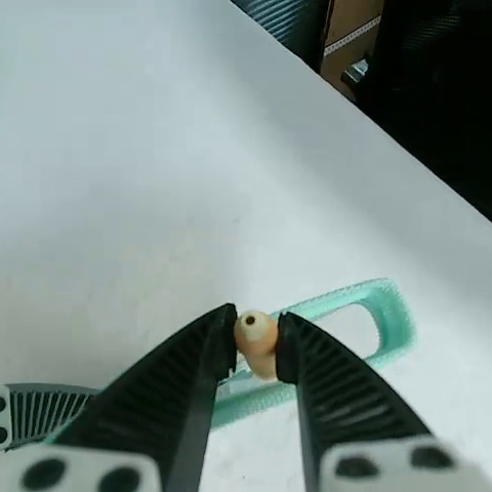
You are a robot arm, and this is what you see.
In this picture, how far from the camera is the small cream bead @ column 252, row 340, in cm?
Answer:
13.0 cm
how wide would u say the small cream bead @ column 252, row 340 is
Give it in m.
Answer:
0.011 m
